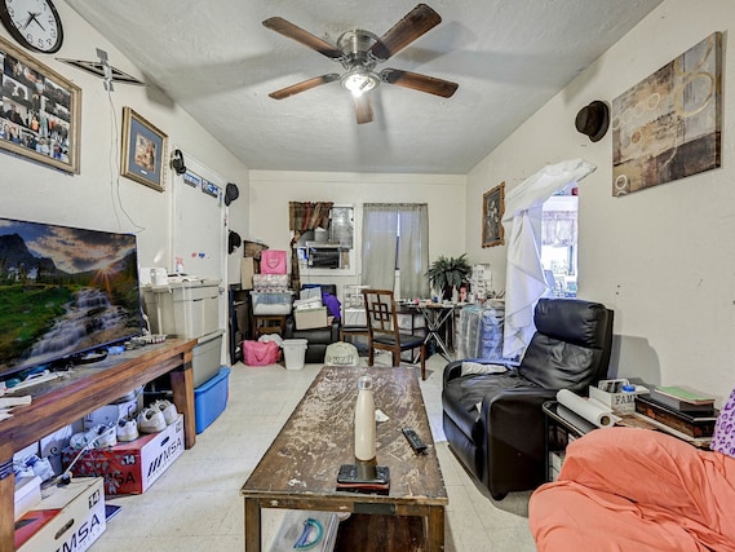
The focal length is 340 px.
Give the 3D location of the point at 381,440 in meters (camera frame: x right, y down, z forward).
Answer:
(0.06, 0.66, 1.35)

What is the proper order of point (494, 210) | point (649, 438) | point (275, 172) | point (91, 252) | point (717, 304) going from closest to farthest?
point (649, 438)
point (717, 304)
point (91, 252)
point (494, 210)
point (275, 172)

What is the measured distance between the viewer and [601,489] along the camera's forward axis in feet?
3.71

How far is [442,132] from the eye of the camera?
350 cm

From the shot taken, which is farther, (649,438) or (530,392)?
(530,392)

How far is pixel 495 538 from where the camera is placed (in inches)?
58.7

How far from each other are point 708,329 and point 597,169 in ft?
3.93

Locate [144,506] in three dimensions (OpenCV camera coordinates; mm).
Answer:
(-1120, 1153, 1696)

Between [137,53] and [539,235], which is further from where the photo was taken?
[539,235]

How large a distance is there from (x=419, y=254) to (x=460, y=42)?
322 cm

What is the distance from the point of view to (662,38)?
1751 millimetres

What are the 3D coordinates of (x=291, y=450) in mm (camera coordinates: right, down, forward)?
(-286, 656, 1268)

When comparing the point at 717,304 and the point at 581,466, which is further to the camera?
the point at 717,304

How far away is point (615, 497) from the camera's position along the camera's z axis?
43.2 inches

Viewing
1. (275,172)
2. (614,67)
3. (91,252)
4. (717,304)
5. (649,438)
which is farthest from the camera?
(275,172)

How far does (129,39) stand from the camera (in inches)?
83.4

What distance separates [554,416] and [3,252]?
2.47 meters

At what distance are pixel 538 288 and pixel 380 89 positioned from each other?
2.02m

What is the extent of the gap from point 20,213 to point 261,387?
2.34 metres

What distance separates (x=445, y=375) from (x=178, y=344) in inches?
71.1

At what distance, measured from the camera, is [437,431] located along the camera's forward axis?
8.22 ft

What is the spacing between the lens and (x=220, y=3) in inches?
71.5

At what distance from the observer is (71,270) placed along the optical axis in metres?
1.62
